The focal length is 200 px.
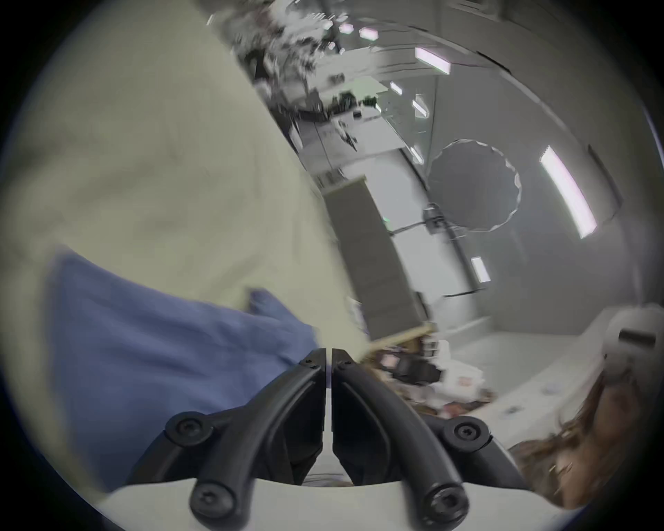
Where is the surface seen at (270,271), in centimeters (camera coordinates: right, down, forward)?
(-11.7, 1.0, 36.1)

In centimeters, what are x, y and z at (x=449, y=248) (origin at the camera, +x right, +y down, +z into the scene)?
(436.9, -67.1, 649.5)

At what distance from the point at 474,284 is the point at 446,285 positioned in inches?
43.90

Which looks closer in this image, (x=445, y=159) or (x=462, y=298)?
(x=445, y=159)

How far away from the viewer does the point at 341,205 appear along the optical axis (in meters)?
1.41

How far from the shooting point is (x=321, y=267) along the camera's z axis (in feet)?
2.37

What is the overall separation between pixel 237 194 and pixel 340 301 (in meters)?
0.59

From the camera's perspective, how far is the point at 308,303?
47.7 centimetres

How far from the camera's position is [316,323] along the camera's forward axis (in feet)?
1.55

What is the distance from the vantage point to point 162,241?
0.502 feet

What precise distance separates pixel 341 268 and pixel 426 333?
0.65 m

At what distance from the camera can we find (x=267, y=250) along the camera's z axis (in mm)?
379

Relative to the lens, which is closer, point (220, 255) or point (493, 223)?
point (220, 255)

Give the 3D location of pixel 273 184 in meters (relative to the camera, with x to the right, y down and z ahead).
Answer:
(-0.175, -0.248, 0.540)

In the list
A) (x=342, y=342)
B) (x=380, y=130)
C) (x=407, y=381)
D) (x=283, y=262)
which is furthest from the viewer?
(x=380, y=130)

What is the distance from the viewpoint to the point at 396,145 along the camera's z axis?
260.4cm

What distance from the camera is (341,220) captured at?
4.512ft

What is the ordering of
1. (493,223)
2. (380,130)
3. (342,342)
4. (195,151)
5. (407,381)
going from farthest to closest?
(380,130) > (493,223) > (342,342) > (407,381) > (195,151)

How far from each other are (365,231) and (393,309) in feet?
1.78

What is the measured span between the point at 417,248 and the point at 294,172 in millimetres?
6842

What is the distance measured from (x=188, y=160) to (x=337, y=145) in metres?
3.37

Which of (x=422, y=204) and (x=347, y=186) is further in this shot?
(x=422, y=204)

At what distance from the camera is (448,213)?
1.43m
